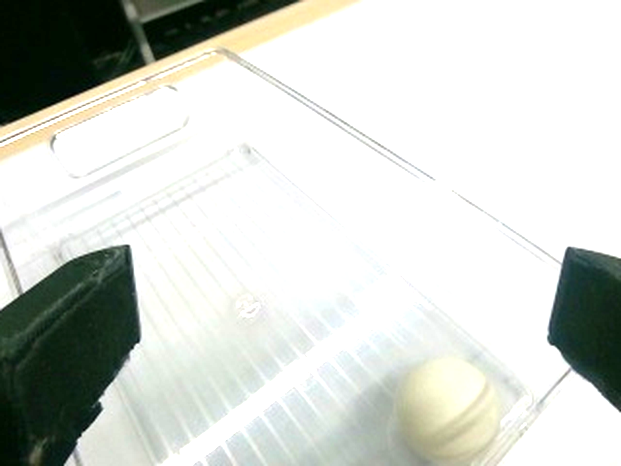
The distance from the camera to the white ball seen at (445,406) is 15.2 centimeters.
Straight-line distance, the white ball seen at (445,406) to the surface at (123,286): 12.4 centimeters.
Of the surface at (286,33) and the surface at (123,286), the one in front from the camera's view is the surface at (123,286).
